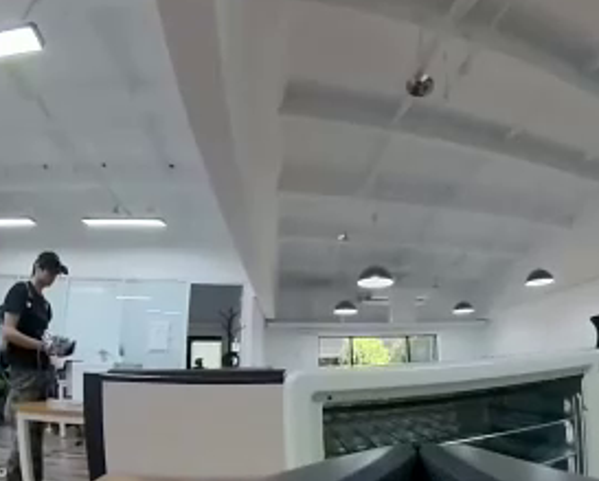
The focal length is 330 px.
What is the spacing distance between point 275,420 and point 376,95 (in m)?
3.439

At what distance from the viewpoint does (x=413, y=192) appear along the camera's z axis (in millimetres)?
4950

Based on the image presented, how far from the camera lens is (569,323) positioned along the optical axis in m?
4.506

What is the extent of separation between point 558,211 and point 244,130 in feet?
18.984

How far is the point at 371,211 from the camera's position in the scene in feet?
17.853

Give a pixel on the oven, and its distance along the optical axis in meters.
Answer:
(444,411), 0.263 meters

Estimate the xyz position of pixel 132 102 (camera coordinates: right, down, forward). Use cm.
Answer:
(-186.3, -149.6, 363.9)

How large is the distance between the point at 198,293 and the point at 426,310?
4.082 m

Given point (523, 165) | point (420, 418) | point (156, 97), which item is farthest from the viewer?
point (523, 165)

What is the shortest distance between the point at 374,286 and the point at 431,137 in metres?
2.149

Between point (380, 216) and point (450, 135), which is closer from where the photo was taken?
point (450, 135)

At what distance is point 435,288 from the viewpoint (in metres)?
6.083

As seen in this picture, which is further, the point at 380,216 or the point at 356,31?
the point at 380,216

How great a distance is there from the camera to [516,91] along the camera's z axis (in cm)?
292.1

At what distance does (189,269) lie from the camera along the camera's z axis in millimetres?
5441

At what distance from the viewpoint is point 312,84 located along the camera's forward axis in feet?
11.239

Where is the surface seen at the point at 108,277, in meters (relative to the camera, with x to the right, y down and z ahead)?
(-3.031, 0.508, 5.274)

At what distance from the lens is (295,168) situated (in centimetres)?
493.1
